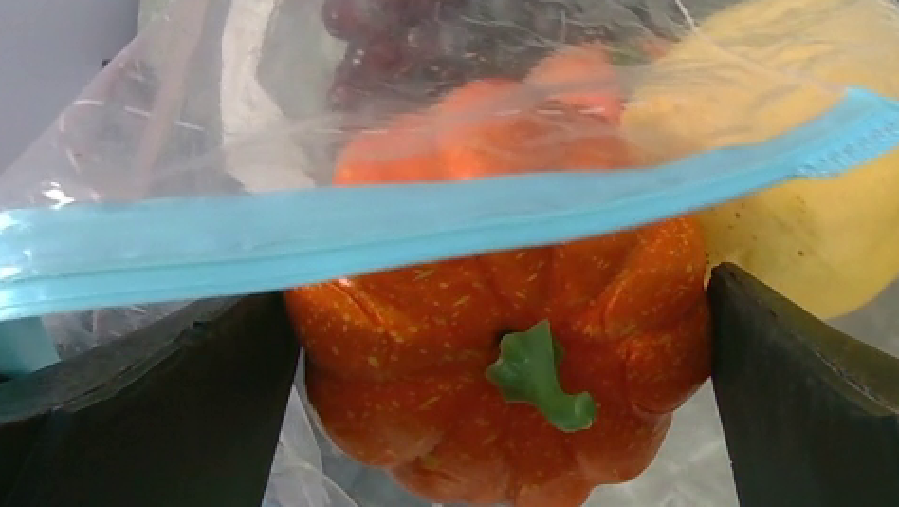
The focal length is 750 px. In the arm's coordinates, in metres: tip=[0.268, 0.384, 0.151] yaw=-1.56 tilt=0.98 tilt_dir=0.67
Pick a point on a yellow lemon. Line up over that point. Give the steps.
Yellow lemon: at (844, 245)
Where the gripper would land: (501, 276)
Error right in the picture ≈ 0.046 m
Error up in the picture ≈ 0.003 m
Picture right, in the arm's axes = (cos(yaw), sin(yaw)) = (cos(-1.56), sin(-1.56)) = (0.011, -1.000)
Picture up, in the arm's axes = (-sin(yaw), cos(yaw)) = (1.000, 0.011)
Move = error right · picture right + error up · picture up = 0.046 · (0.011, -1.000) + 0.003 · (1.000, 0.011) = (0.004, -0.046) m
Goal = tip + move = (0.268, 0.384) + (0.004, -0.046) = (0.272, 0.338) m
Distance to move = √(0.004² + (-0.046)²) = 0.046 m
Lined up already (within 0.02 m)? 0.046 ≥ 0.02, so no
